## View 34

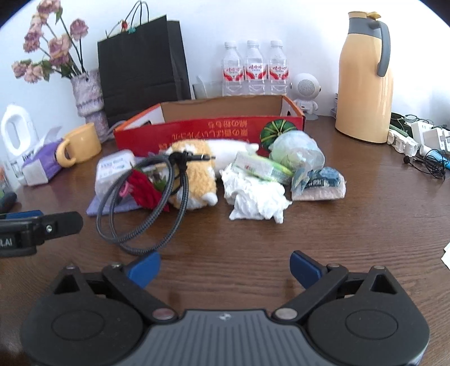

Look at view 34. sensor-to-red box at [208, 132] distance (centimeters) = 31.2
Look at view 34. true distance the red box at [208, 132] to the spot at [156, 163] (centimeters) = 12.2
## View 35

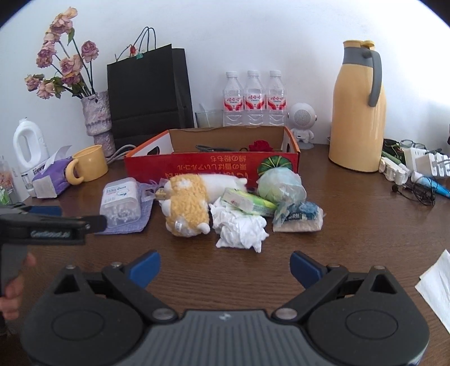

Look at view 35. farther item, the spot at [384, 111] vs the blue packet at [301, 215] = spot at [384, 111]
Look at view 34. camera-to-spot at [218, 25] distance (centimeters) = 44.6
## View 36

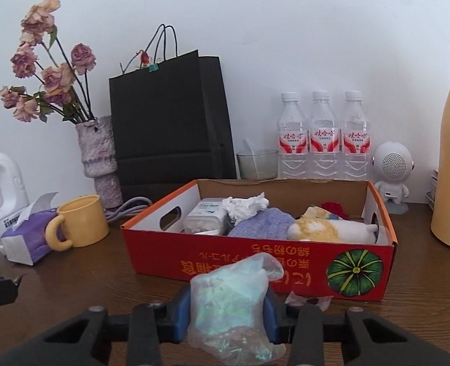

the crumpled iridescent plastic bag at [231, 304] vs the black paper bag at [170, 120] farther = black paper bag
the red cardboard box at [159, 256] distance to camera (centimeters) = 32.9
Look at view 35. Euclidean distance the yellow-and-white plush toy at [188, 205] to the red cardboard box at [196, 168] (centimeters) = 12.9
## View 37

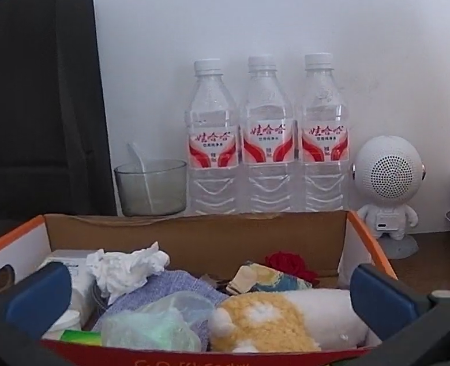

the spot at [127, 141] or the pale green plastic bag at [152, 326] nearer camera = pale green plastic bag at [152, 326]
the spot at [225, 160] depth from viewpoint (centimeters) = 48.0
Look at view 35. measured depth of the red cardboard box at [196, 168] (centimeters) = 36.2
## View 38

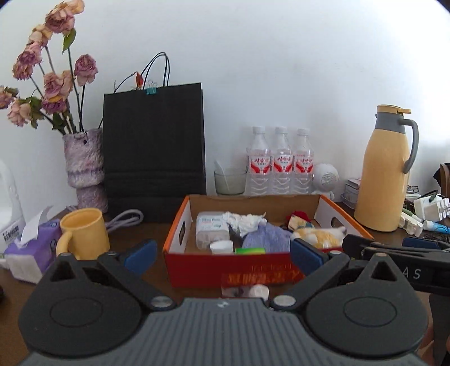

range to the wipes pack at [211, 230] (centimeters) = 38.7
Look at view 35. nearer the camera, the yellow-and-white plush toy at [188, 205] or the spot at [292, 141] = yellow-and-white plush toy at [188, 205]
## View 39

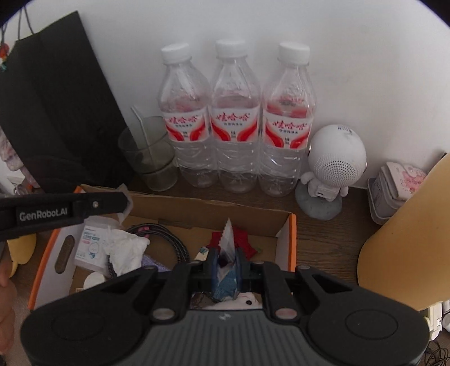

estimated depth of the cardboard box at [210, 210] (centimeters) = 26.2
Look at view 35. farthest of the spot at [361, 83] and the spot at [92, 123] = spot at [92, 123]
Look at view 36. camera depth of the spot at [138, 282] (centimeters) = 33.8
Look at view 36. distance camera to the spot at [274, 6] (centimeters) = 50.0
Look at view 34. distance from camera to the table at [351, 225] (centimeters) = 19.6
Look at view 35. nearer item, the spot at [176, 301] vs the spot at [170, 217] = spot at [176, 301]
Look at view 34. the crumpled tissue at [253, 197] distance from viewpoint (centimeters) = 21.2
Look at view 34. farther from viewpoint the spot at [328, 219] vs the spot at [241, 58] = spot at [241, 58]
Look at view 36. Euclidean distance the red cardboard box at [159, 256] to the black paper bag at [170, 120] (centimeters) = 30.7
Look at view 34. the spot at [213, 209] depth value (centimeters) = 23.9
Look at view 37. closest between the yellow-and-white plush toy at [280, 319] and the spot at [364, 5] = yellow-and-white plush toy at [280, 319]
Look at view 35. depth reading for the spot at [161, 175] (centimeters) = 38.1
